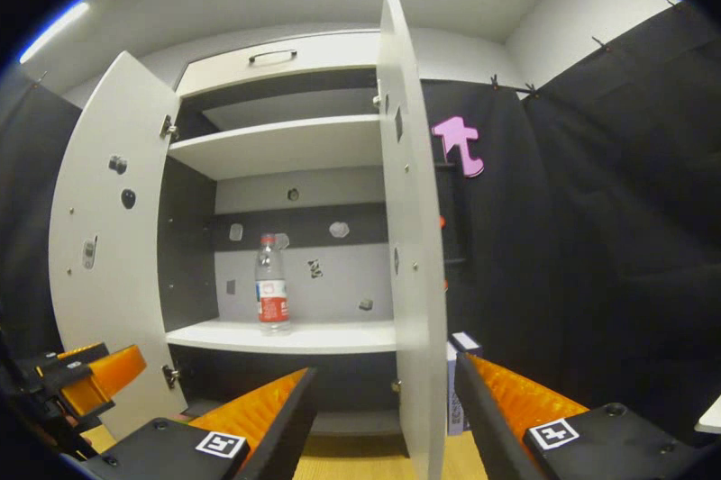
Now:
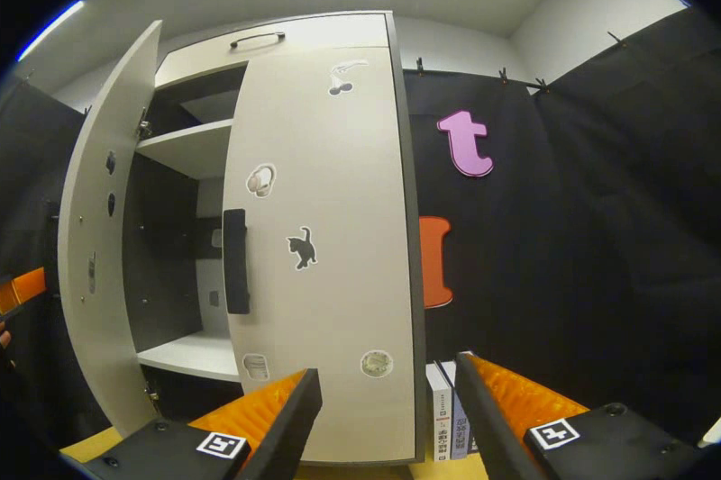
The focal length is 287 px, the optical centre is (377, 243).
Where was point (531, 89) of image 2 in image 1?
[520, 94]
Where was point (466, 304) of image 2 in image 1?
[463, 293]
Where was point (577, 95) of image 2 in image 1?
[564, 99]
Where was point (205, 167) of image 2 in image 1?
[224, 170]
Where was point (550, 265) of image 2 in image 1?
[543, 257]
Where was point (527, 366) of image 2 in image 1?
[526, 354]
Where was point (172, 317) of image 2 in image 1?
[194, 303]
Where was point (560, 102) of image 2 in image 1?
[548, 105]
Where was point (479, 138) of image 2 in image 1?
[470, 141]
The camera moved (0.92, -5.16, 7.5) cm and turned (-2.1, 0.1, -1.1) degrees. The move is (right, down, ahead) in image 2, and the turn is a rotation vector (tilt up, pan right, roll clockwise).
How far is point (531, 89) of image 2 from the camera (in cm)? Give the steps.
Match in image 1: (520, 94)
Lens distortion: too large to triangulate
Depth: about 96.8 cm
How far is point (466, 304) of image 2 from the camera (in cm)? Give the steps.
Match in image 1: (463, 293)
Lens distortion: too large to triangulate
Depth: about 90.6 cm
